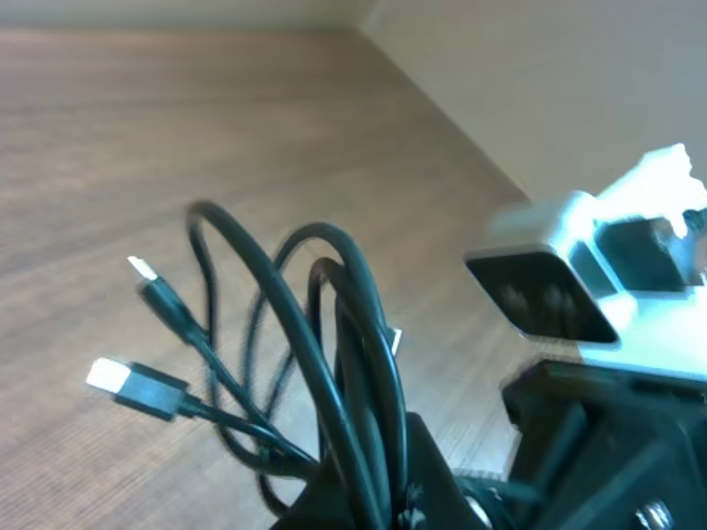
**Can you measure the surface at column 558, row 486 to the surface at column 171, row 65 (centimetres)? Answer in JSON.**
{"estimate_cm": 53.3}

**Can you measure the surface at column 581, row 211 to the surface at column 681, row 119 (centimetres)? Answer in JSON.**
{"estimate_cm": 66.3}

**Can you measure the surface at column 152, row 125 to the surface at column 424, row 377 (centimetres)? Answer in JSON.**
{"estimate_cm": 34.0}

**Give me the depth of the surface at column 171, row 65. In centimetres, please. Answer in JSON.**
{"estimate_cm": 51.4}

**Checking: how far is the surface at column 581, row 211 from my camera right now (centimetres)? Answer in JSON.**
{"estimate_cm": 12.2}

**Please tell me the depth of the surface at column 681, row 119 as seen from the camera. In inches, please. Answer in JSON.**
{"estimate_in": 24.5}

